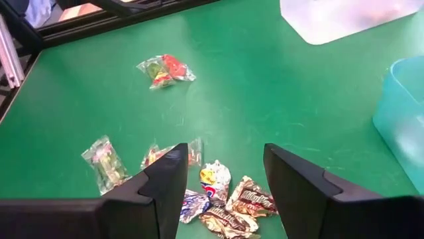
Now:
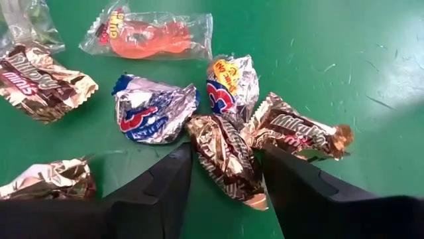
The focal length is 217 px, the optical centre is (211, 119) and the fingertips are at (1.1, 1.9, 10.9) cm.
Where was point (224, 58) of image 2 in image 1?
[205, 166]
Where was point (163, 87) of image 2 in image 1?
[189, 192]
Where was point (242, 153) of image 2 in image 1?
[231, 222]
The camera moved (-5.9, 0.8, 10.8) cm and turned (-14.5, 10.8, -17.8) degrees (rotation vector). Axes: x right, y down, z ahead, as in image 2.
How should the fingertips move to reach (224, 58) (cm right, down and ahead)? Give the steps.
In image 1: (205, 166)
Lens distortion: small
Without the rotation = (205, 166) rotated by (14.5, -10.8, 17.8) degrees = (159, 101)
Shift in x = 159 − 224 = -65 px
Pixels from centre = 159 − 211 = -52 px
Depth = (focal length × move right − pixels from centre × move ahead) ÷ shift = (217 × (-5.9) − (-52) × 10.8) ÷ (-65) = (-1280.3 − (-561.6)) ÷ (-65) = -718.7 ÷ (-65) = 11.1 cm
Right of the camera = (x − centre x) × depth ÷ focal length = (224 − 211) × 11.1 ÷ 217 = 0.7 cm
Down from the camera = (y − centre y) × depth ÷ focal length = (58 − 119) × 11.1 ÷ 217 = -3.1 cm
From the fingertips = (right, down, depth) − fingertips = (0.7, -3.1, 11.1) − (1.1, 1.9, 10.9) = (-0.4, -5.0, 0.2) cm
Would closing now pinch that exact spot? no
